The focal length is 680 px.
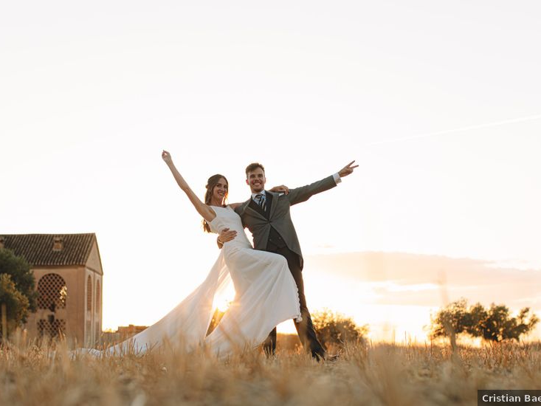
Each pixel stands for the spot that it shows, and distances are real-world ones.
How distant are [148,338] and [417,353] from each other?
13.0 feet

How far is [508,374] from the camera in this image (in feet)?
18.4

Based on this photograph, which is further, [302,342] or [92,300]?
[92,300]

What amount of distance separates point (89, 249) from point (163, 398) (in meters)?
56.2

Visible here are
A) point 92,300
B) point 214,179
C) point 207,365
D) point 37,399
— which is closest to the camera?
point 37,399

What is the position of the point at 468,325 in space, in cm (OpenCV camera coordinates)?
(1522, 940, 5264)

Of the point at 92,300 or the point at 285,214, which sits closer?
the point at 285,214

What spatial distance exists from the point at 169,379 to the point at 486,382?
2052 millimetres

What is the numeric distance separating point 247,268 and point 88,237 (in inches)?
2097

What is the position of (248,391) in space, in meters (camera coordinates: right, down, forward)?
(-0.13, 1.13, 4.08)

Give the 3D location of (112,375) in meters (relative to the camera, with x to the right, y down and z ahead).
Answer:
(-1.08, 1.17, 4.61)

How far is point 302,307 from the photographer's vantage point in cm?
883

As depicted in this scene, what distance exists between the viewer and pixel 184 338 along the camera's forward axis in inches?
189

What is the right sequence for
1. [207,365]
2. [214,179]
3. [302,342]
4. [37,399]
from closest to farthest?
[37,399], [207,365], [302,342], [214,179]

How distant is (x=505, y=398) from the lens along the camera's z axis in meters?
4.14

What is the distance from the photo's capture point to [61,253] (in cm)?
5752

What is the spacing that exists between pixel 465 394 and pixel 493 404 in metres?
0.16

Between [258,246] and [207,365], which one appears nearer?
[207,365]

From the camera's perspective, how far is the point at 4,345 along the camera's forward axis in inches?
256

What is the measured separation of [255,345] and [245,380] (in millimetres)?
2725

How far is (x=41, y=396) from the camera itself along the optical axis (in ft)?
12.3

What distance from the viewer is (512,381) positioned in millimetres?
4862

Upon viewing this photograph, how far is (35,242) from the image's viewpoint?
196 ft
